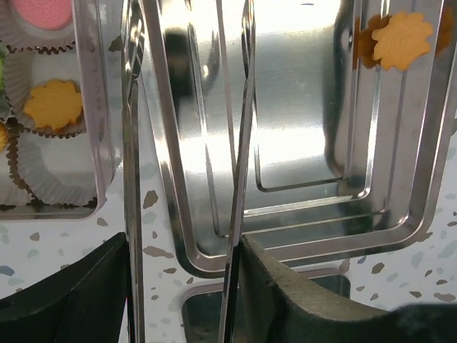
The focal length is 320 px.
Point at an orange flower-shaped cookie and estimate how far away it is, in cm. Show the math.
Position in the image: (403, 43)
Opposite edges: (389, 24), (415, 58)
Size in the image = sqrt((415 - 389)^2 + (58 - 24)^2) = 43 px
Real size: about 3.4 cm
Depth = focal length * real size / size in the image = 320 * 3.4 / 43 = 25.3 cm
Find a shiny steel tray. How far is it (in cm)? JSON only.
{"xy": [349, 141], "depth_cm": 28.9}
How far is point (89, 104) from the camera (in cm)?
21.2
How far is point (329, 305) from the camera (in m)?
0.070
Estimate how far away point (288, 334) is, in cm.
6.6
